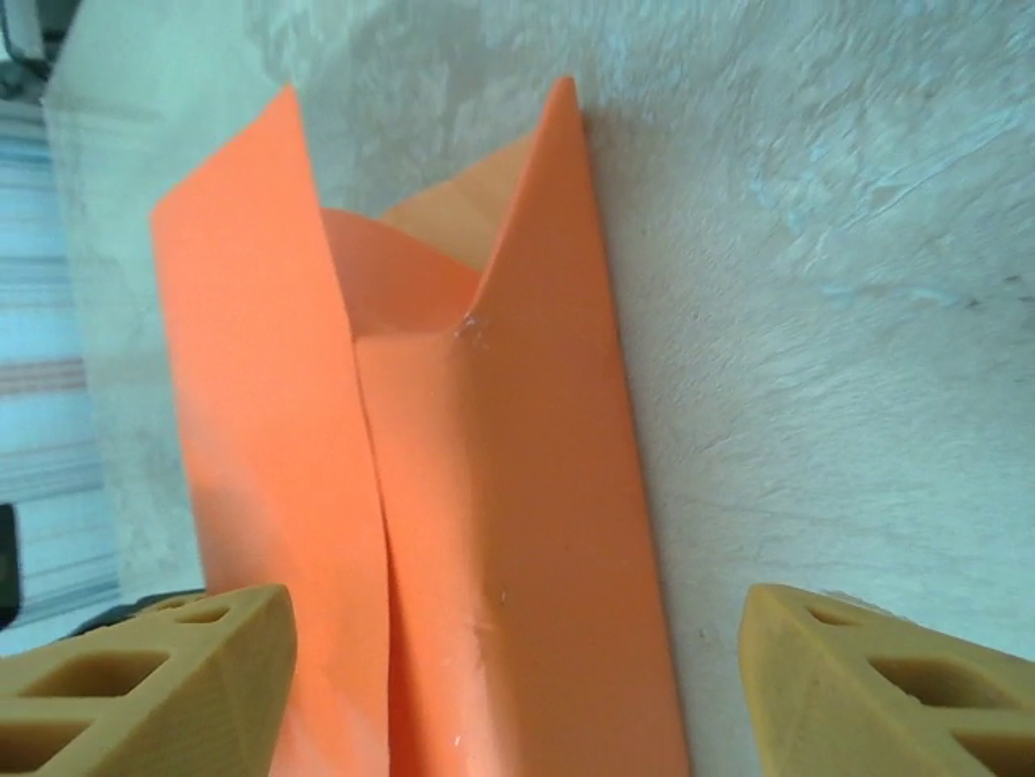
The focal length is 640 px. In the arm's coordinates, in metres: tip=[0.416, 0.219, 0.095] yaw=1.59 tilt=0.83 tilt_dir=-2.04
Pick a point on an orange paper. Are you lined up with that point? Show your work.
Orange paper: at (408, 436)
Where the gripper would land if it went straight down: (758, 499)
Offset right in the image ≈ -0.040 m
Offset up in the image ≈ 0.020 m
Image right, in the arm's axes = (cos(yaw), sin(yaw)) = (cos(1.59), sin(1.59)) = (-0.019, 1.000)
Image up, in the arm's axes = (-sin(yaw), cos(yaw)) = (-1.000, -0.019)
Move = offset right * image right + offset up * image up = -0.040 * (-0.019, 1.000) + 0.020 * (-1.000, -0.019) = (-0.019, -0.040) m
Target = tip + move = (0.416, 0.219) + (-0.019, -0.040) = (0.397, 0.179) m
Length of the move = sqrt((-0.019)^2 + (-0.040)^2) = 0.044 m
Lined up (within 0.02 m)? 0.044 >= 0.02, so no
